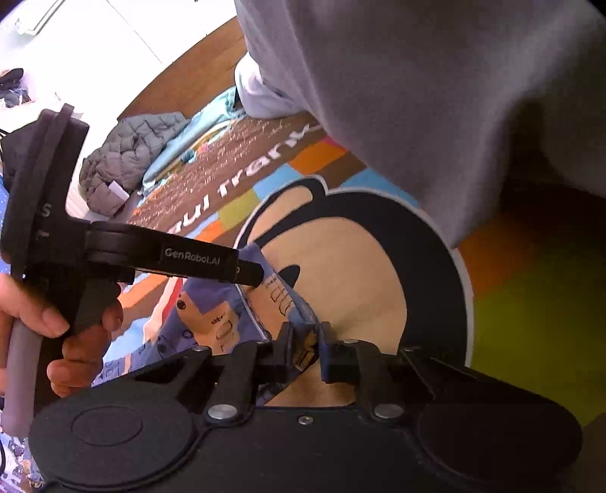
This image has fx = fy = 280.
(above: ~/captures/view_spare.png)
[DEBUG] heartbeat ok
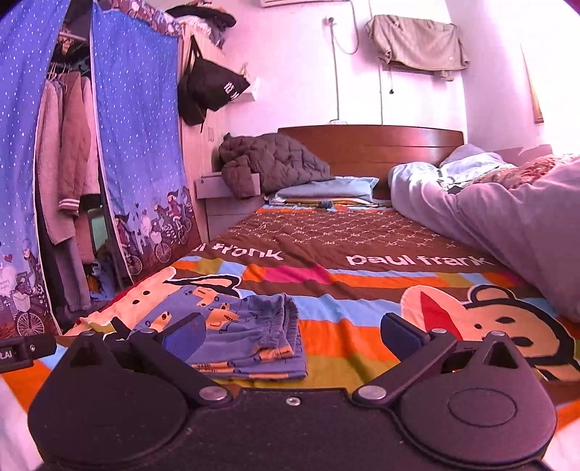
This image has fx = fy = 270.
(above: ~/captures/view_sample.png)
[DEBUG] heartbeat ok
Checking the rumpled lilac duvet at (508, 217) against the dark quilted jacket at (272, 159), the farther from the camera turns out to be the dark quilted jacket.
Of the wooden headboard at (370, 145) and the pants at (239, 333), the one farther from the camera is the wooden headboard.
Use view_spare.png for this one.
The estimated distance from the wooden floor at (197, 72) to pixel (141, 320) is 167.4 centimetres.
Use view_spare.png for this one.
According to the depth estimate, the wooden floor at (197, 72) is 136.4 centimetres from the camera.
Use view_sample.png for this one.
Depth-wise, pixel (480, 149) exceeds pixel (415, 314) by 100.7 centimetres.
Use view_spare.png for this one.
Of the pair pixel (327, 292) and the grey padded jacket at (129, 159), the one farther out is the grey padded jacket at (129, 159).
